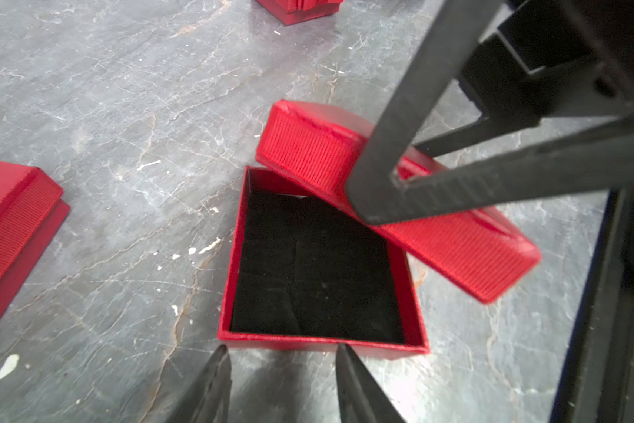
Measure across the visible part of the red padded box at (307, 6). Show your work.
Actual span ~ 9.0 cm
Endpoints: (263, 6), (339, 6)
Span in pixels = 339 - 263 = 76 px
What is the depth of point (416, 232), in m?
0.08
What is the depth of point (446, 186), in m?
0.06
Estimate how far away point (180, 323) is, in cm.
12.4
